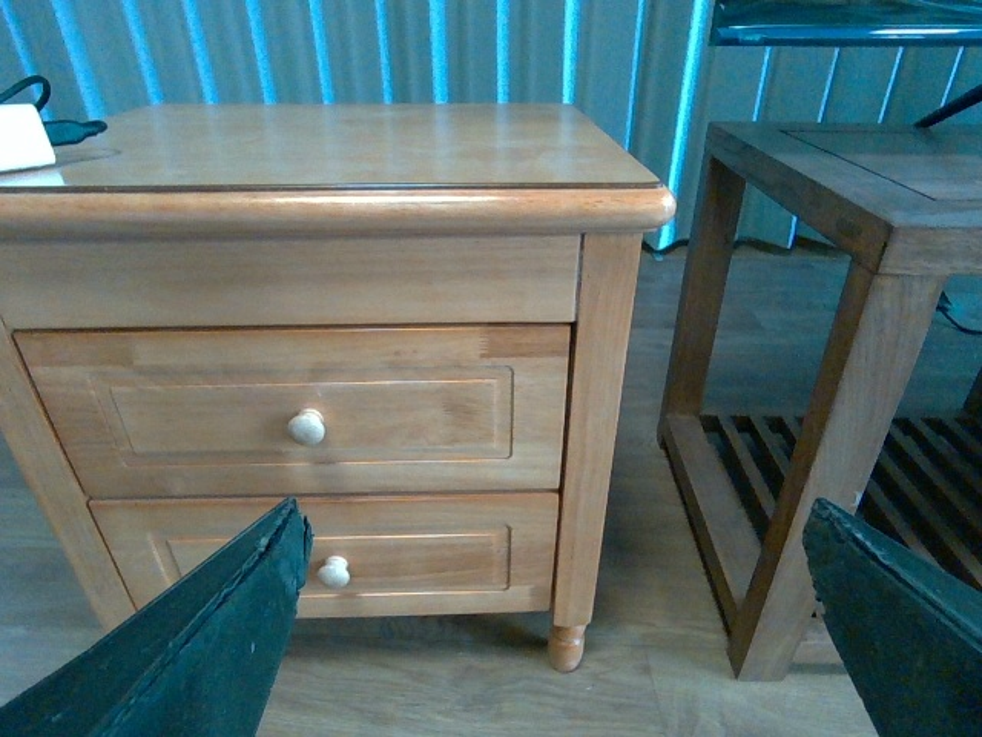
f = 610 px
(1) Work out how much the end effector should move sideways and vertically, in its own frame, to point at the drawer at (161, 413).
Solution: Left 246 mm, then down 172 mm
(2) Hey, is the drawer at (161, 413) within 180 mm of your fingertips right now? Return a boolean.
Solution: False
